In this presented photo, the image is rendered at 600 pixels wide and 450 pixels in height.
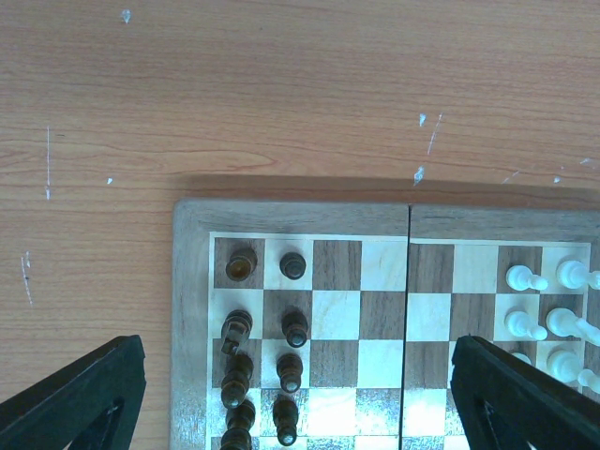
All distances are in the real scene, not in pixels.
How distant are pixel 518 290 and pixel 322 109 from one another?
0.17 metres

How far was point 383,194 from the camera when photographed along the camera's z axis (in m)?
0.25

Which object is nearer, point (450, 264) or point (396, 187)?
point (450, 264)

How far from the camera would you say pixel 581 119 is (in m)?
0.26

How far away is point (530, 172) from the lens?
0.836 ft

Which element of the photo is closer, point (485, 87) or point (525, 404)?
point (525, 404)

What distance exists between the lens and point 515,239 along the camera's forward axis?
0.23 metres

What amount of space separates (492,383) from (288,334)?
5.38 inches

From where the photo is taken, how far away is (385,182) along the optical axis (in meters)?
0.25

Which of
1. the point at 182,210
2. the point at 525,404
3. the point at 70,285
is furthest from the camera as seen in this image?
the point at 70,285

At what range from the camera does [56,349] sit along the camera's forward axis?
0.24 meters

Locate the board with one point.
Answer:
(291,217)

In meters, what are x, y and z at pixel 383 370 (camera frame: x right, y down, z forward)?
(0.054, 0.089, 0.227)

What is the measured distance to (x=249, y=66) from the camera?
24.1 centimetres

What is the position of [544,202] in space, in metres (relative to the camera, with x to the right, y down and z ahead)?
(0.175, -0.017, 0.256)

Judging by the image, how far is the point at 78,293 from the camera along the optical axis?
0.24m

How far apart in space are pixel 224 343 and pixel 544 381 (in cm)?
14.6

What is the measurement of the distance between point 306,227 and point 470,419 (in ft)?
0.48
